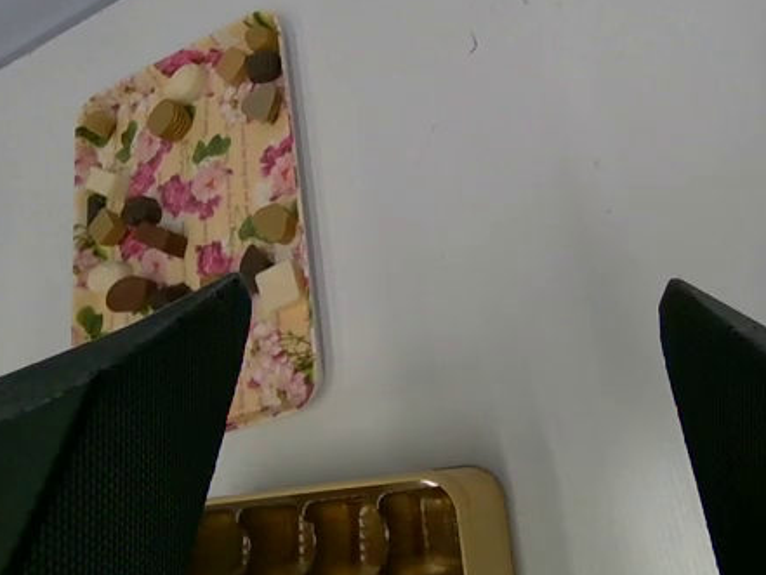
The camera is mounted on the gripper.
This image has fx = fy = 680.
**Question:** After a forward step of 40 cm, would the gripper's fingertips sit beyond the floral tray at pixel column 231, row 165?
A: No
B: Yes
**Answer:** B

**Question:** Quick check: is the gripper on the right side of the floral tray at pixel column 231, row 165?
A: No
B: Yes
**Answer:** B

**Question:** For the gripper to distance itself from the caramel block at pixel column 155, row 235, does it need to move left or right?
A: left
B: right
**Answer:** B

